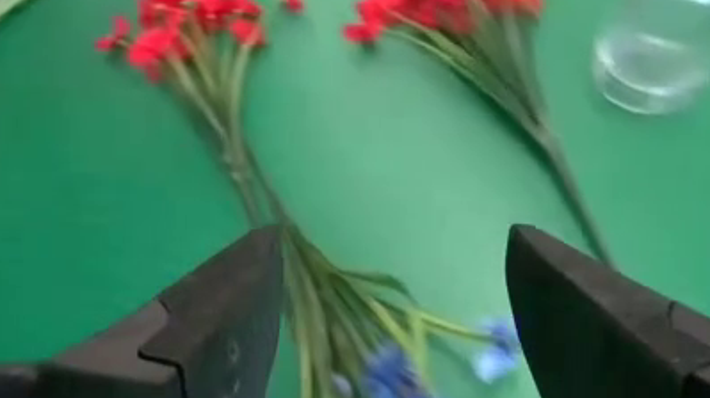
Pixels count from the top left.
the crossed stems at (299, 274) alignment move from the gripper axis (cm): left by 3.6, then down by 12.6
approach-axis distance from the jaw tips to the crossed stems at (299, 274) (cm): 18.8
